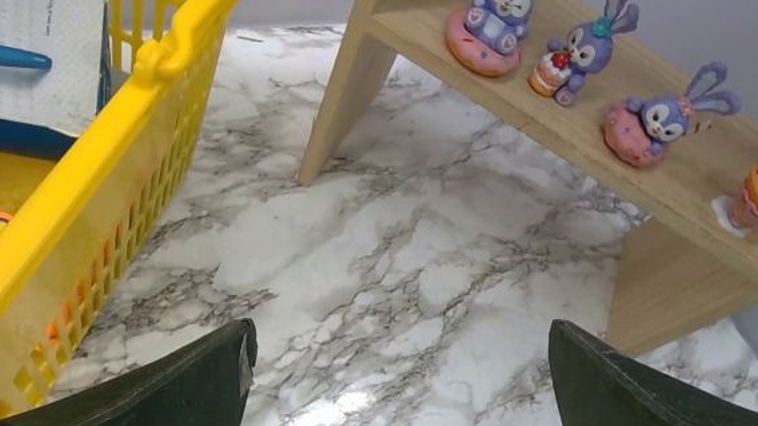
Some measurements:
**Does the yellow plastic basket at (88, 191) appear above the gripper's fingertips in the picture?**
Yes.

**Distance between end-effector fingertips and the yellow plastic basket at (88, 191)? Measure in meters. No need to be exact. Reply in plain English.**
From the end effector fingertips to the yellow plastic basket it is 0.16 meters.

